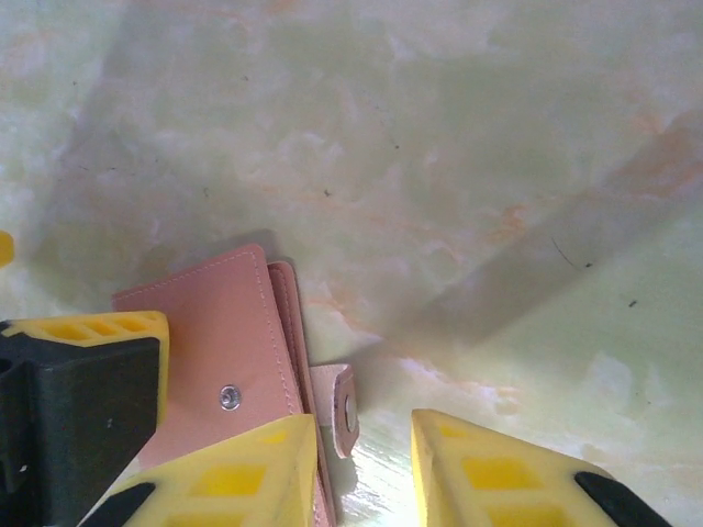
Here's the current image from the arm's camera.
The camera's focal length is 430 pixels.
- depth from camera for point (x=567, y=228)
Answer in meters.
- 0.136 meters
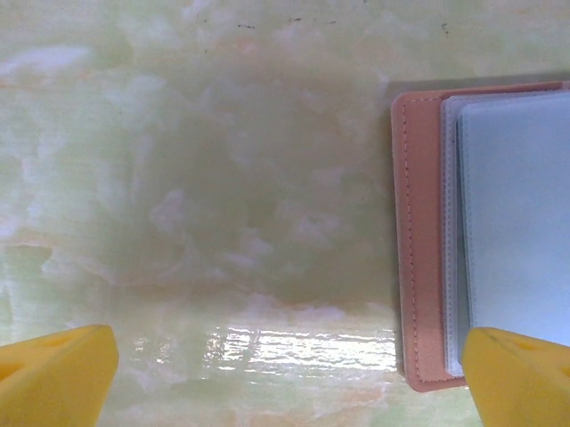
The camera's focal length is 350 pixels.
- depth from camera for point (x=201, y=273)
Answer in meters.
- 0.121 meters
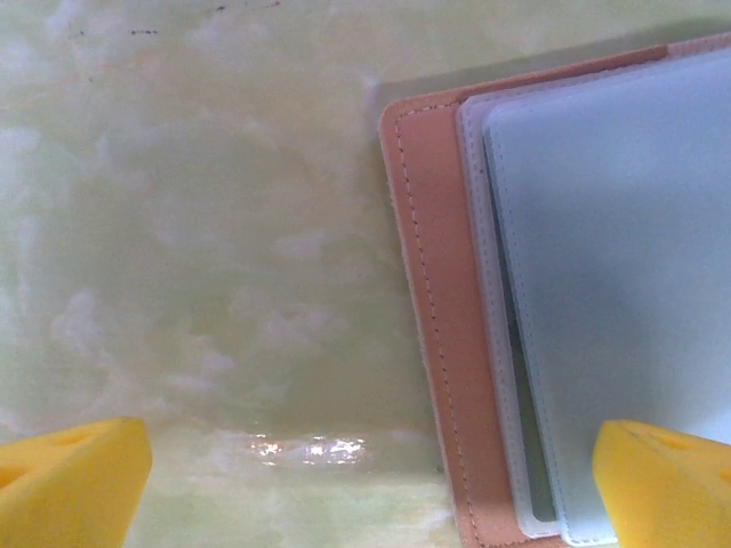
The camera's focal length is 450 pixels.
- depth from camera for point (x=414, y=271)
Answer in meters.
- 0.098 meters
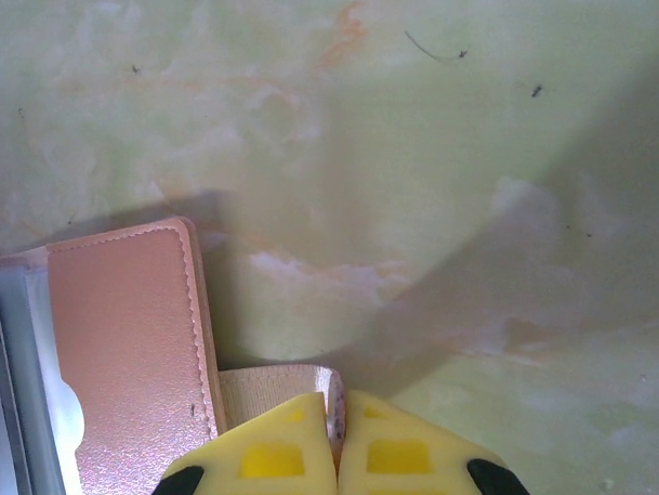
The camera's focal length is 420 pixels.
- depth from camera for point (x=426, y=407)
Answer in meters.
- 0.096 meters
